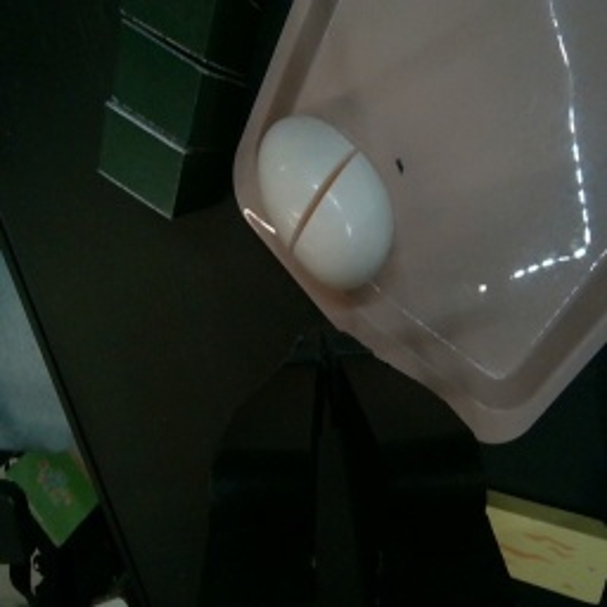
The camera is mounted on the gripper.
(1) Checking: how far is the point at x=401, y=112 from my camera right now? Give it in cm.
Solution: Approx. 14.9cm.
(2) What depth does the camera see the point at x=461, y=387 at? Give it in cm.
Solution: Approx. 16.2cm.
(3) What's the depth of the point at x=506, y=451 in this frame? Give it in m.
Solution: Approx. 0.165m.
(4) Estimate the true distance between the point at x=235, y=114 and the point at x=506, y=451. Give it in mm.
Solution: Approx. 165mm.
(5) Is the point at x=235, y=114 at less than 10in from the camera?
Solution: Yes.
